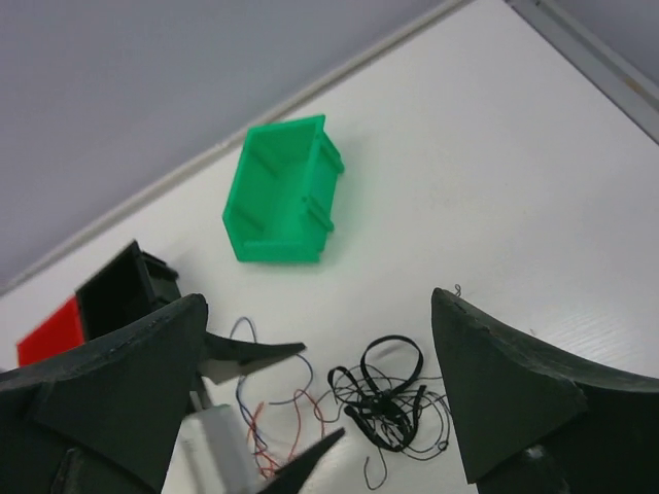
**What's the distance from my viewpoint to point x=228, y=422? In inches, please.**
About 7.3 inches.

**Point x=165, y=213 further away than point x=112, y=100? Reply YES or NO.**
YES.

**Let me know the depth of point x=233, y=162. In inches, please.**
About 26.3 inches.

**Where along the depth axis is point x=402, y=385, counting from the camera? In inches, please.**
About 16.0 inches.

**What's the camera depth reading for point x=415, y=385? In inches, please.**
About 16.0 inches.

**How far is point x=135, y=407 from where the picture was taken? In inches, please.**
About 3.8 inches.

